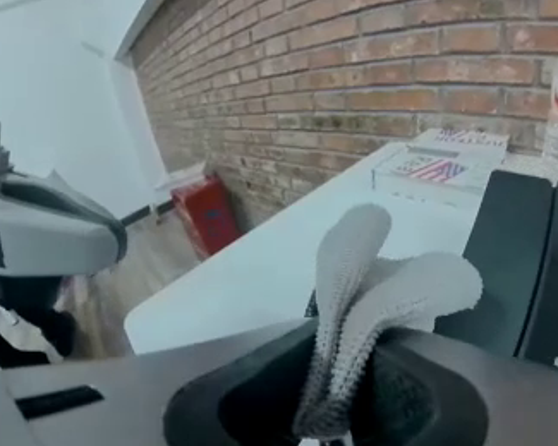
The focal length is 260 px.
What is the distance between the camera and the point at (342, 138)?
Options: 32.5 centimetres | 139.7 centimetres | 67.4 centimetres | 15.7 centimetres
67.4 centimetres
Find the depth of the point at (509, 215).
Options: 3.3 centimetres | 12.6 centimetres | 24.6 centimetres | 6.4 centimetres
12.6 centimetres
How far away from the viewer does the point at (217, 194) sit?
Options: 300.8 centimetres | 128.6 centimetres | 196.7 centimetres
128.6 centimetres
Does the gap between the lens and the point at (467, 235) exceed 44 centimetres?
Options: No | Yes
No
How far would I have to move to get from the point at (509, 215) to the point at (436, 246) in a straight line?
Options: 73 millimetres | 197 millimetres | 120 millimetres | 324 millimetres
120 millimetres
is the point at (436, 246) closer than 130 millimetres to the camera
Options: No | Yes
No
